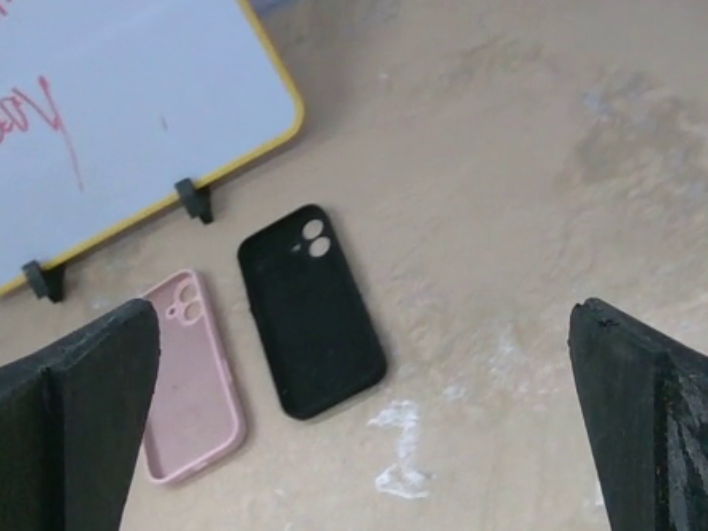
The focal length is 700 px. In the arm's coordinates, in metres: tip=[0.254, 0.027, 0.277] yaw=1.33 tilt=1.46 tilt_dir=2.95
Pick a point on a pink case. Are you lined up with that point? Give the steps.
Pink case: at (195, 427)
Where the gripper would land, going straight down: (562, 522)
Gap right in the image ≈ -0.236 m
Gap up in the image ≈ 0.075 m
Image right, in the arm's axes = (cos(yaw), sin(yaw)) = (cos(1.33), sin(1.33)) = (0.238, 0.971)
Image up, in the arm's axes = (-sin(yaw), cos(yaw)) = (-0.971, 0.238)
Move = gap right × image right + gap up × image up = -0.236 × (0.238, 0.971) + 0.075 × (-0.971, 0.238) = (-0.129, -0.211) m
Goal = tip + move = (0.254, 0.027) + (-0.129, -0.211) = (0.125, -0.184) m
Length of the move = √((-0.129)² + (-0.211)²) = 0.247 m
Lined up (within 0.02 m)? 0.247 ≥ 0.02, so no
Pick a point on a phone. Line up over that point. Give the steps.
Phone: at (317, 334)
Where the gripper would land, going straight down: (562, 522)
Gap right in the image ≈ -0.143 m
Gap up in the image ≈ 0.126 m
Image right, in the arm's axes = (cos(yaw), sin(yaw)) = (cos(1.33), sin(1.33)) = (0.238, 0.971)
Image up, in the arm's axes = (-sin(yaw), cos(yaw)) = (-0.971, 0.238)
Move = gap right × image right + gap up × image up = -0.143 × (0.238, 0.971) + 0.126 × (-0.971, 0.238) = (-0.156, -0.109) m
Goal = tip + move = (0.254, 0.027) + (-0.156, -0.109) = (0.098, -0.082) m
Length of the move = √((-0.156)² + (-0.109)²) = 0.190 m
Lined up to begin with (within 0.02 m)? 0.190 ≥ 0.02, so no
